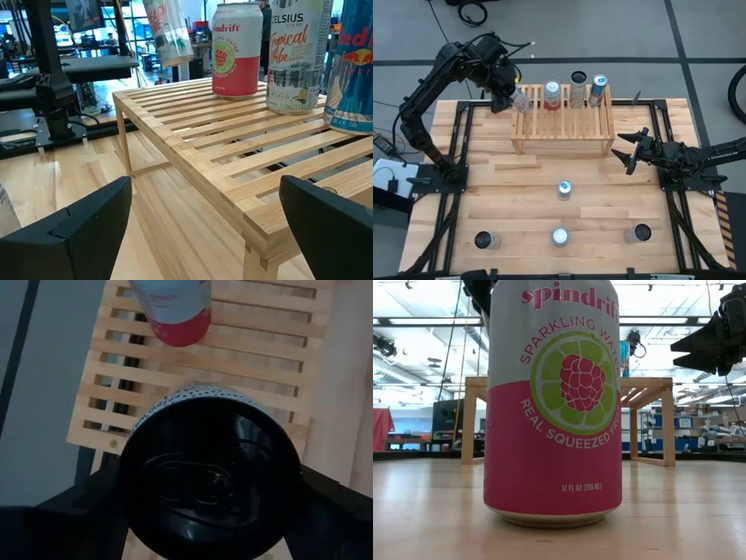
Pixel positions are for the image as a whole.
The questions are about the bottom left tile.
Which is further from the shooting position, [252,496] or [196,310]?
[196,310]

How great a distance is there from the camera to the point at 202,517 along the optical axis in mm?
84

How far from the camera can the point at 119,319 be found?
290mm

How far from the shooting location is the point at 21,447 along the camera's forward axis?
1363mm

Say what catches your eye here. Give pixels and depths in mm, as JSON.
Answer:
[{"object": "held can", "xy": [211, 478], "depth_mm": 83}]

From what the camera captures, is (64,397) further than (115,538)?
Yes

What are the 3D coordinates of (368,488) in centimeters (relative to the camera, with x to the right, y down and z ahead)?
(28.8, 10.9, 39.5)

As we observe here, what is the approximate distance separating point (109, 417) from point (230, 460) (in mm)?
222

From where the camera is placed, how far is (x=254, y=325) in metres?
0.27

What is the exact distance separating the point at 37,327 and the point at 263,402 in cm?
158.3

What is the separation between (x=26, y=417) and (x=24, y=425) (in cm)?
4.5

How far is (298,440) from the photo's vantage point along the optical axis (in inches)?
9.97

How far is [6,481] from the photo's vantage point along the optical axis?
135.4 cm

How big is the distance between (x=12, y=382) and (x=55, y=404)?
31.1 cm

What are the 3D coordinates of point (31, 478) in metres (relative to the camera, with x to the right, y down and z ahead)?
(-0.839, 0.313, 1.339)

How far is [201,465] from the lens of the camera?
8.3cm

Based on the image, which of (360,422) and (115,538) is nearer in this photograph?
(115,538)

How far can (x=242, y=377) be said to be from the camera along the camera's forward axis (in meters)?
0.27
